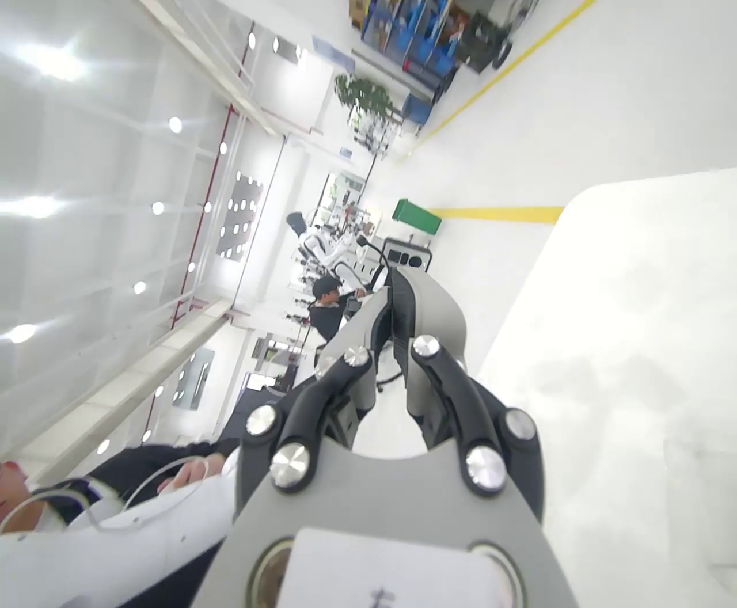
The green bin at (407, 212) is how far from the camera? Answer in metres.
2.639 m
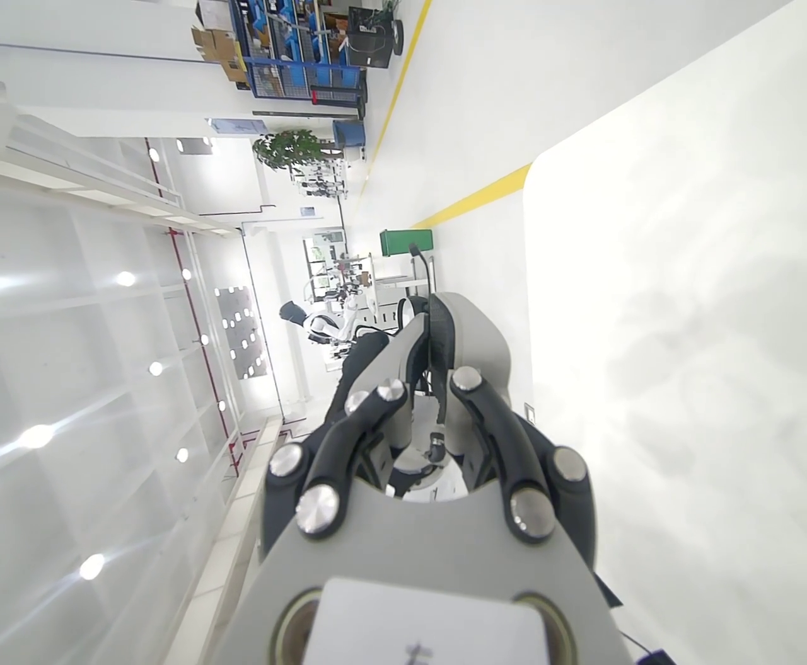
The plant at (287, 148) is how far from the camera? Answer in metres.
4.834 m
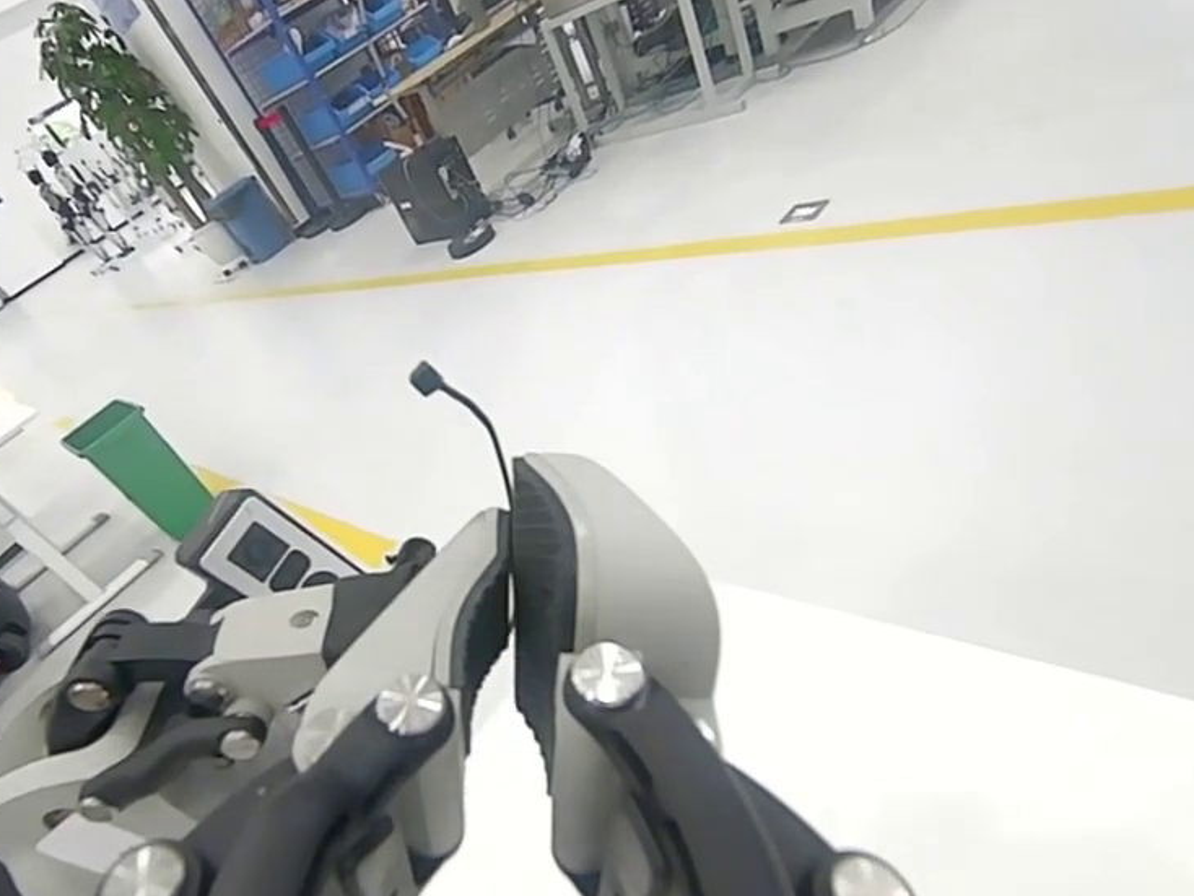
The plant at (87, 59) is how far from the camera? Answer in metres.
4.725 m
